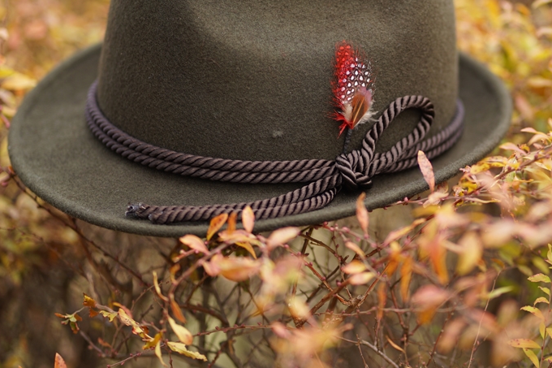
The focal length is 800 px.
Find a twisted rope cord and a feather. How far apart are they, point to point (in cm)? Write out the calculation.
Twisted rope cord: pixel (282, 171), depth ≈ 44.1 cm
Feather: pixel (351, 86), depth ≈ 44.0 cm
Offset across the image ≈ 6.0 cm
Depth offset = 44.1 - 44.0 = 0.1 cm
Total distance = sqrt(offset across the image^2 + depth offset^2) = sqrt(6.0^2 + 0.1^2) = 6.0 cm
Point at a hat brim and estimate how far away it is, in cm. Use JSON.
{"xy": [125, 181], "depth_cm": 46.0}
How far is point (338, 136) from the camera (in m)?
0.449
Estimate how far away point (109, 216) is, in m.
0.431
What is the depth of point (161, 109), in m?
0.453
